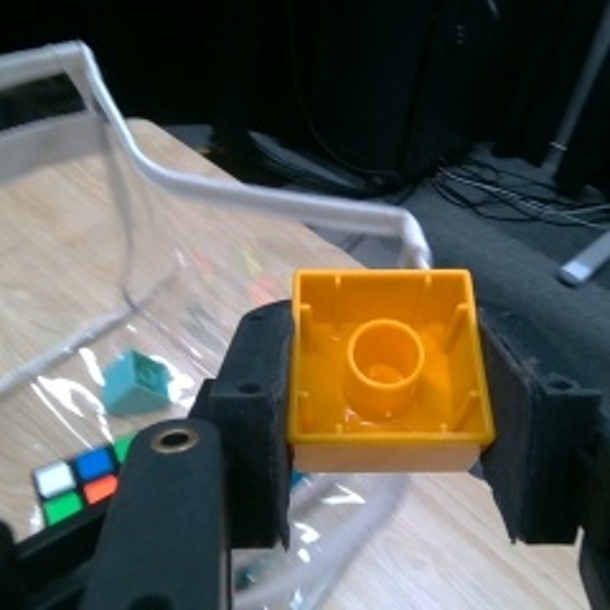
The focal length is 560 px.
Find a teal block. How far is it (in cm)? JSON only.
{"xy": [133, 382], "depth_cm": 34.7}
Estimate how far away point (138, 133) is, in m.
0.637
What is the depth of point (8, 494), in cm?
31.6
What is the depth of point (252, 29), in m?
1.442
